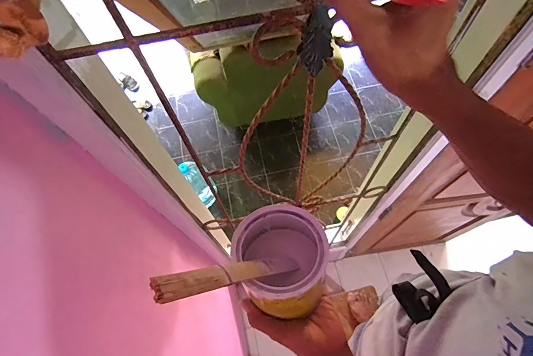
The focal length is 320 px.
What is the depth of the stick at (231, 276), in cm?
32.0
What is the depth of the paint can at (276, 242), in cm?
39.0
